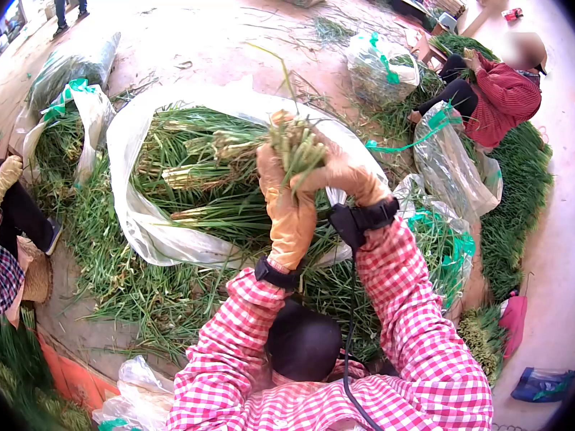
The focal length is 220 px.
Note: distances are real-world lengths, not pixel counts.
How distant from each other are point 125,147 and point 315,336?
0.43m

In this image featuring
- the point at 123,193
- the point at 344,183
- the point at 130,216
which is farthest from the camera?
the point at 130,216

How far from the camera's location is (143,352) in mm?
556

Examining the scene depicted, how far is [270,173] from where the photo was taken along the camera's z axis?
31.3cm

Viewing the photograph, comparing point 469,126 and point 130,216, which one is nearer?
point 130,216

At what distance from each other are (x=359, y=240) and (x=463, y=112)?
1363 mm

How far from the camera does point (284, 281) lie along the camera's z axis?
293 millimetres

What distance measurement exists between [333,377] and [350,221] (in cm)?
32.4

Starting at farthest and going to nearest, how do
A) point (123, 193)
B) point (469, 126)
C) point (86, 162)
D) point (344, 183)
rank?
point (469, 126) > point (86, 162) > point (123, 193) > point (344, 183)

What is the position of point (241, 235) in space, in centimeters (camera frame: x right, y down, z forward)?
(-9.6, 4.2, 46.0)

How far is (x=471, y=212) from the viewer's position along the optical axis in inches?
35.58

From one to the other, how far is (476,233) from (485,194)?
56.6 centimetres

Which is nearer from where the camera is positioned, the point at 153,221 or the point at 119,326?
the point at 153,221

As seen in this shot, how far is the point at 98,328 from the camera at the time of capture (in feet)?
1.71

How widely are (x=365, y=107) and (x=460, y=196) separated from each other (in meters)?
0.69

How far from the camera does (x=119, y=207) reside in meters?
0.31

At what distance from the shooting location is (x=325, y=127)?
0.50 m

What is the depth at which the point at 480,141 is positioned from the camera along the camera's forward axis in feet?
3.26

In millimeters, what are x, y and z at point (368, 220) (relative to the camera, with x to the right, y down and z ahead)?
(114, 7, 300)

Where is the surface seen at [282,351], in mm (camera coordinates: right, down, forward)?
(-8, 217, 309)

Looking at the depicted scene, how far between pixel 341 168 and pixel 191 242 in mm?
331

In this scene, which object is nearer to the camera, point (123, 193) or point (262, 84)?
point (123, 193)

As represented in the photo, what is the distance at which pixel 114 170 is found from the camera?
0.29m
